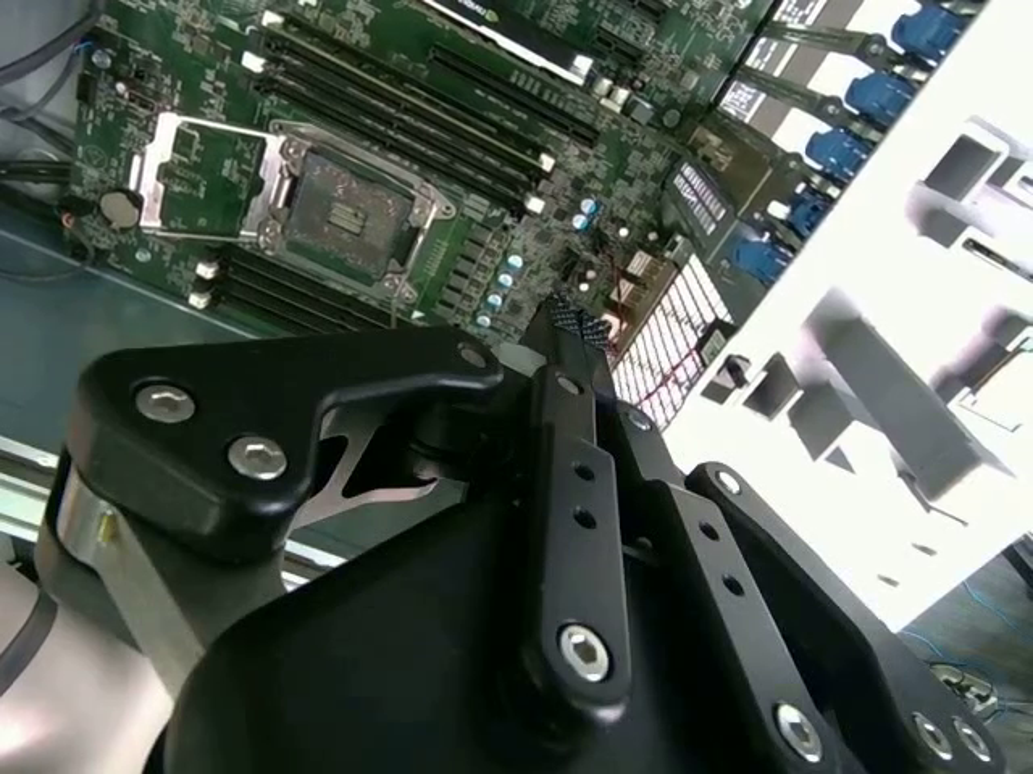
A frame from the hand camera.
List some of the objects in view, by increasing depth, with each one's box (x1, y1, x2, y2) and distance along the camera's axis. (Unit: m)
blue connector: [891, 5, 965, 63], 0.188 m
blue connector: [844, 73, 917, 127], 0.196 m
blue connector: [805, 127, 873, 182], 0.206 m
blue connector: [786, 189, 831, 239], 0.220 m
blue connector: [731, 237, 793, 287], 0.223 m
black memory slot: [594, 26, 646, 66], 0.294 m
black memory slot: [268, 31, 546, 182], 0.304 m
black memory slot: [431, 45, 599, 145], 0.315 m
black memory slot: [279, 56, 541, 192], 0.315 m
green motherboard: [71, 0, 773, 348], 0.323 m
black memory slot: [228, 250, 391, 329], 0.367 m
white metal panel: [665, 0, 1033, 627], 0.377 m

